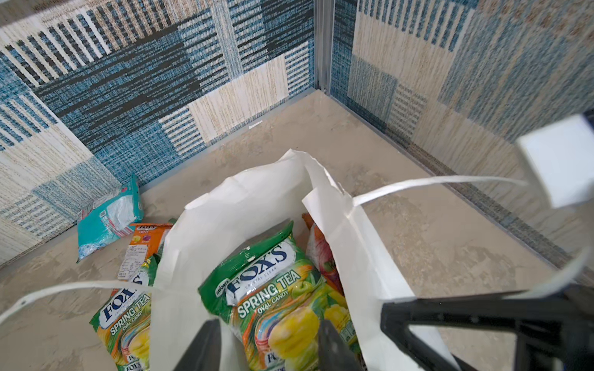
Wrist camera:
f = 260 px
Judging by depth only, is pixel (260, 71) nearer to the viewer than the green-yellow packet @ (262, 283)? no
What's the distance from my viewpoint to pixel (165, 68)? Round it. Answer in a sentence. Pixel (165, 68) is at a depth of 47 centimeters.
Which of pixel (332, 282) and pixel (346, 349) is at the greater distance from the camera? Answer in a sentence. Comparing pixel (346, 349) and pixel (332, 282), the more distant object is pixel (332, 282).
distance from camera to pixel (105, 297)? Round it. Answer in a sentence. The distance between the camera and pixel (105, 297) comes out to 43 centimeters.
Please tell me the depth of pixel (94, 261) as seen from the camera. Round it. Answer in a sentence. Seen from the camera, pixel (94, 261) lies at a depth of 47 centimeters.
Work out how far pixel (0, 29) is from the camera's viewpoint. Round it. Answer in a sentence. The distance between the lens and pixel (0, 29) is 30 centimeters.
